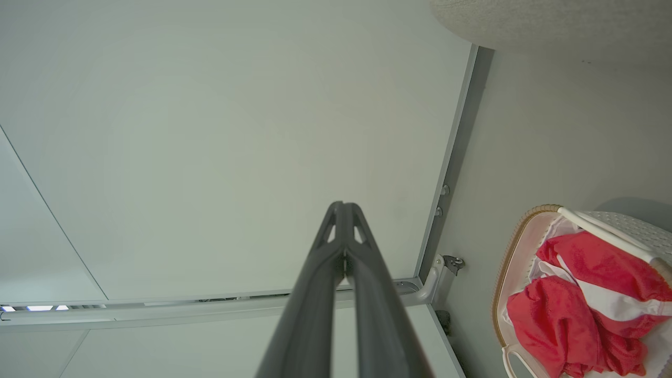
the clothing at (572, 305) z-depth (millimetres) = 310
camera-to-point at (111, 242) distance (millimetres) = 792
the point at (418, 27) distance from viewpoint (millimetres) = 586
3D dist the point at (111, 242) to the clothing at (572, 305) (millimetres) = 1114
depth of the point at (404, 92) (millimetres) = 659
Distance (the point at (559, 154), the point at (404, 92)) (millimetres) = 357
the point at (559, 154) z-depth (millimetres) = 485
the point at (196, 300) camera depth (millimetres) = 961
